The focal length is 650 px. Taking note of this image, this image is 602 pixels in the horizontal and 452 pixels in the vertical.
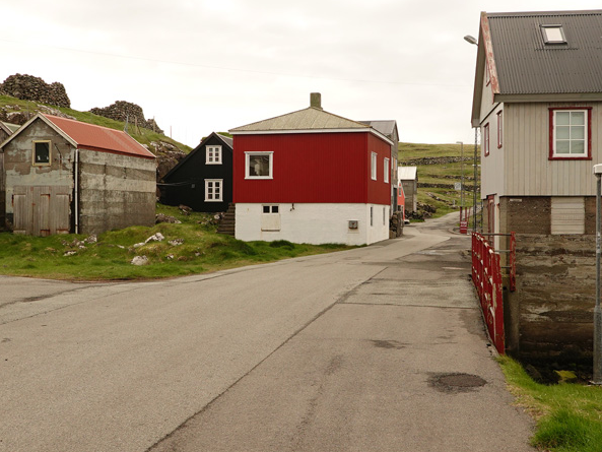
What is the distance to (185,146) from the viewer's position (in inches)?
2794

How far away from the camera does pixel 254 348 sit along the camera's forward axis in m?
11.3

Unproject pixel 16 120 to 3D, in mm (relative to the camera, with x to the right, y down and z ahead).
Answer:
(-22242, -8317, 51247)

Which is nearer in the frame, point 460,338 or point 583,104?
point 460,338

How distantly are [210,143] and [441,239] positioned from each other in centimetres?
1801

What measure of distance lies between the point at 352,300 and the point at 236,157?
21.9 meters

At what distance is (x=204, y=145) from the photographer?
1880 inches

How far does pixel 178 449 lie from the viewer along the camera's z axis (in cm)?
660

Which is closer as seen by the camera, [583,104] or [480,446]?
[480,446]

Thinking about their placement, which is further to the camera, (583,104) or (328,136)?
(328,136)

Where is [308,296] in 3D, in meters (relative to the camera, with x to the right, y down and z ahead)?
(0.22, 1.91, 17.72)

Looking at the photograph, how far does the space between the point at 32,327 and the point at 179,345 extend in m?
3.42

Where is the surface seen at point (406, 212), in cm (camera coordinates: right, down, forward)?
(1262, -159, 7620)

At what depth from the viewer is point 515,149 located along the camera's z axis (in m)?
18.3

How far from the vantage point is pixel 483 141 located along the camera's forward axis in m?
25.2

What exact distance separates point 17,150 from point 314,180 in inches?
622

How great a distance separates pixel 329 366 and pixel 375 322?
392cm

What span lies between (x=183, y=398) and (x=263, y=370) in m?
1.80

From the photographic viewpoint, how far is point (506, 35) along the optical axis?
812 inches

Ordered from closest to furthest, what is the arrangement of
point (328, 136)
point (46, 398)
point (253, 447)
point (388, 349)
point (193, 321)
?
point (253, 447)
point (46, 398)
point (388, 349)
point (193, 321)
point (328, 136)

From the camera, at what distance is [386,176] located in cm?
4280

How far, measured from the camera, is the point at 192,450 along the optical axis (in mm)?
6574

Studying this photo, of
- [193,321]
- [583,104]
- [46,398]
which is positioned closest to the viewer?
[46,398]
